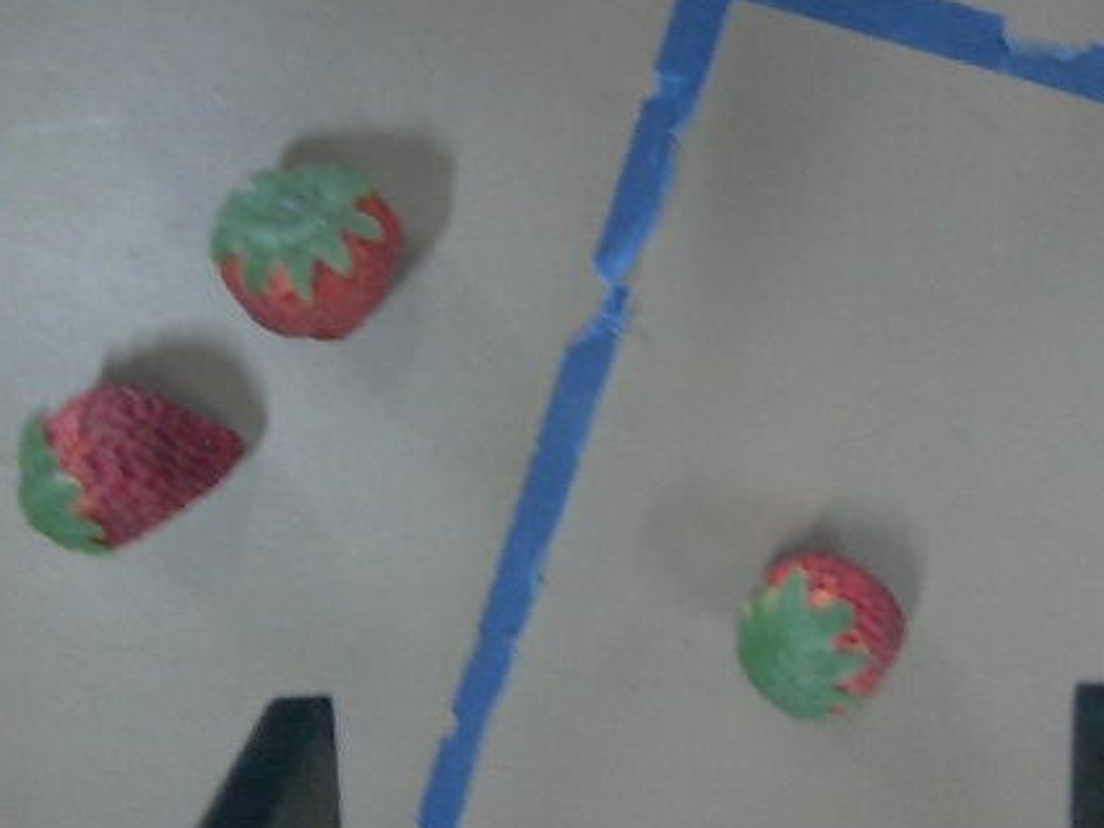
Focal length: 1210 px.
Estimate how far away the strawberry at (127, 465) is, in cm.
21.9
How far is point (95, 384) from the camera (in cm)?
24.1
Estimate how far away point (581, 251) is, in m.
0.232
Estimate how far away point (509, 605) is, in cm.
25.8
